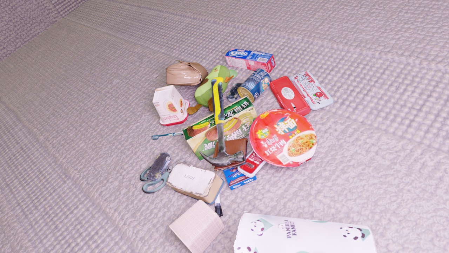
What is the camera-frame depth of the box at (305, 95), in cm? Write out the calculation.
Opposite edges: (278, 103), (320, 85)
Real size parallel to the image plane: about 15.6 cm
Apparent size = sqrt((320 - 278)^2 + (103 - 85)^2) = 46 px
Focal length: about 320 px
Depth = focal length * real size / apparent size = 320 * 15.6 / 46 = 108.5 cm
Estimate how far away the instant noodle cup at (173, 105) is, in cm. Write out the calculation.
Opposite edges: (170, 85), (170, 125)
Real size parallel to the image plane: about 15.2 cm
Apparent size = 125 - 85 = 40 px
Depth = focal length * real size / apparent size = 320 * 15.2 / 40 = 121.6 cm
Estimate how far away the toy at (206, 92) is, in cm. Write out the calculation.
Opposite edges: (225, 66), (192, 114)
Real size parallel to the image plane: about 21.9 cm
Apparent size = sqrt((225 - 192)^2 + (114 - 66)^2) = 58 px
Depth = focal length * real size / apparent size = 320 * 21.9 / 58 = 120.8 cm
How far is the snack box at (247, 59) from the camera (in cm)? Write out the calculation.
Opposite edges: (225, 56), (275, 63)
Real size parallel to the image plane: about 20.4 cm
Apparent size = sqrt((275 - 225)^2 + (63 - 56)^2) = 50 px
Depth = focal length * real size / apparent size = 320 * 20.4 / 50 = 130.6 cm
